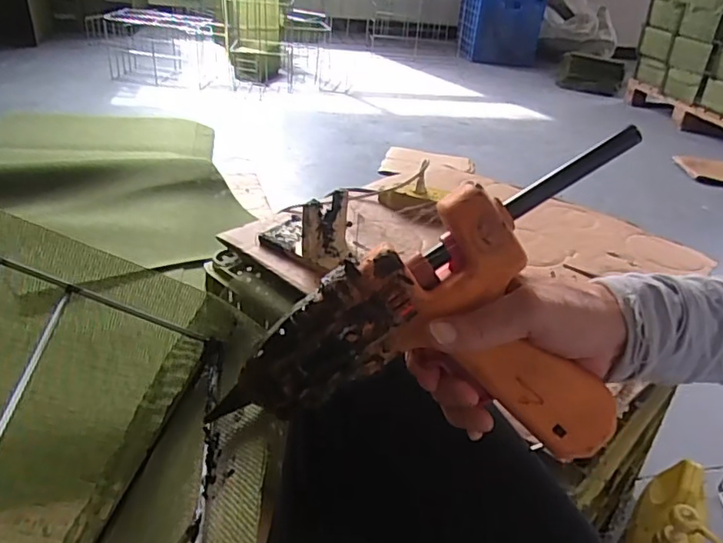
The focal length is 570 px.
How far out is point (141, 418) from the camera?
0.400 metres

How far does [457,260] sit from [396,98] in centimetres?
262.3

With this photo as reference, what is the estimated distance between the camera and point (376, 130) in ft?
7.708

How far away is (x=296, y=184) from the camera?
1.847 m

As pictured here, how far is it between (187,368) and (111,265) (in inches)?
3.31

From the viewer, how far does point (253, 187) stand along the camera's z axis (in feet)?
5.831

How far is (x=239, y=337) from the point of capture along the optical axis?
1.188ft

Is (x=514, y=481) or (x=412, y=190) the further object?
(x=412, y=190)

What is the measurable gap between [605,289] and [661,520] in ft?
1.505

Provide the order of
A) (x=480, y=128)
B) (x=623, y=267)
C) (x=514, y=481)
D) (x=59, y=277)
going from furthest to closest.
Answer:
(x=480, y=128)
(x=623, y=267)
(x=514, y=481)
(x=59, y=277)

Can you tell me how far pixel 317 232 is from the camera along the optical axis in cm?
75.9

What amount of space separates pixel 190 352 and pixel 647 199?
1.974m

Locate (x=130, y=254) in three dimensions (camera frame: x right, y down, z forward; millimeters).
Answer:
(-538, -40, 1351)

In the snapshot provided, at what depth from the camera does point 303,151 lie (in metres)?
2.105

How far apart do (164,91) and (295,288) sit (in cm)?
209.2

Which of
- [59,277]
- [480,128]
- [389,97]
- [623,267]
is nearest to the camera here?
[59,277]

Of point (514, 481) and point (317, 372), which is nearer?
point (317, 372)

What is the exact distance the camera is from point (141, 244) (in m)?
1.365

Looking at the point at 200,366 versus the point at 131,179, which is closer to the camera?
the point at 200,366

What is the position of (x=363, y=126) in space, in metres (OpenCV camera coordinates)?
(0.007, -0.598, 2.371)

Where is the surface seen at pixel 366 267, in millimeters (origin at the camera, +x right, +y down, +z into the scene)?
(3, -2, 286)

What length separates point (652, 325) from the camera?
0.963 feet

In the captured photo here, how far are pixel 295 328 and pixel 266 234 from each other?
0.549 metres
